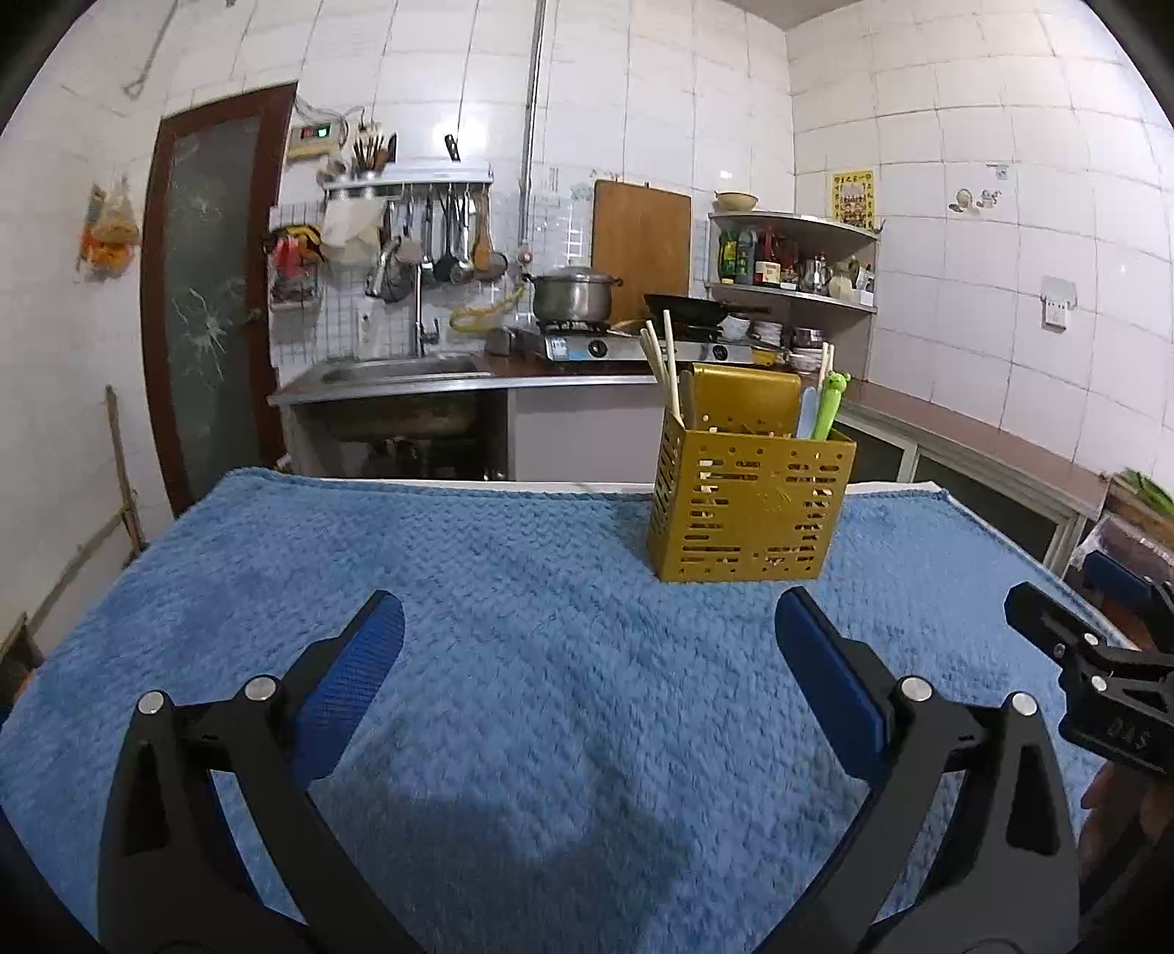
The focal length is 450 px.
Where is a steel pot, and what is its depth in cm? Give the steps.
Pixel: (577, 293)
Opposite edges: (534, 295), (611, 295)
Apparent size = 611 - 534 = 77 px
Physical size ~ 23.2 cm
Distance = focal length * physical size / apparent size = 450 * 23.2 / 77 = 135.6 cm
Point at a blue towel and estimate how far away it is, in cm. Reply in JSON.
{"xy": [588, 753], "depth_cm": 20.4}
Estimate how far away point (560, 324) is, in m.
1.31
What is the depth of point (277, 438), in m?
1.45
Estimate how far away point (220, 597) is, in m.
0.27
